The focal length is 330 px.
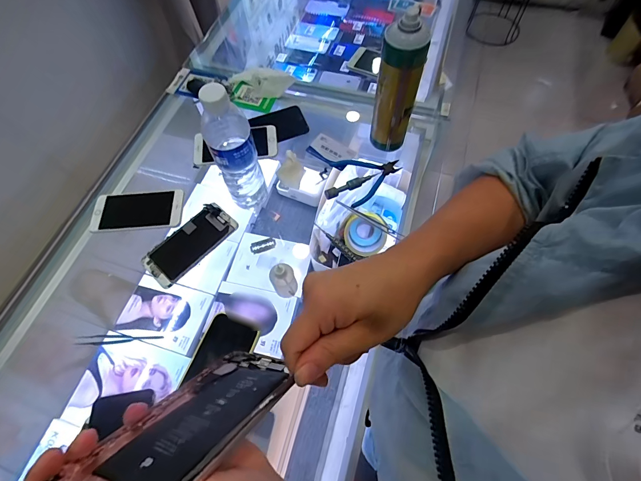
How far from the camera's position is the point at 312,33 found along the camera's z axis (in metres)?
1.137

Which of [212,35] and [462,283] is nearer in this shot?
[462,283]

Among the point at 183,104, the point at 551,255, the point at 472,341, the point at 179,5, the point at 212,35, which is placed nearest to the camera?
the point at 551,255

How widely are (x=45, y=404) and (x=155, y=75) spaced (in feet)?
5.618

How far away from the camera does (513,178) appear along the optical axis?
0.296 metres

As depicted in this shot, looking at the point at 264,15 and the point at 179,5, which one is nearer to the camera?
the point at 179,5

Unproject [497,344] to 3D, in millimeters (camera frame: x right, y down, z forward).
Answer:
(113, 66, 208)

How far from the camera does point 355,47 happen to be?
1.075m

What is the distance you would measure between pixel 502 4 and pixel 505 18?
22.0 cm

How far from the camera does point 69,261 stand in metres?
0.782

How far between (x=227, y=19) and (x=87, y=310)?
2005 mm

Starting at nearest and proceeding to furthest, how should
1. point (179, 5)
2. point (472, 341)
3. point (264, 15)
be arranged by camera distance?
point (472, 341), point (179, 5), point (264, 15)

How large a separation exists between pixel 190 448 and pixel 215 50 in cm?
237.4

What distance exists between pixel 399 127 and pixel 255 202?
0.277 metres

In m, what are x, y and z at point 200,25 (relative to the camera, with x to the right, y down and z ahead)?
(-0.645, -1.155, 1.768)

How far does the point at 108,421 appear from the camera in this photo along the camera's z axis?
0.414m

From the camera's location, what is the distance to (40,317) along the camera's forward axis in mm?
707

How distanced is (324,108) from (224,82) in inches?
8.75

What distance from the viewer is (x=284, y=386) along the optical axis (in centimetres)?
19.8

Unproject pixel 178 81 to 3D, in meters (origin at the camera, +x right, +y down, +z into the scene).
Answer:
(-0.307, -0.343, 0.711)

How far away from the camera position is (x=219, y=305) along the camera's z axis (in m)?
0.718

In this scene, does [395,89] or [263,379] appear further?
[395,89]

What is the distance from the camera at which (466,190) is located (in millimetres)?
310
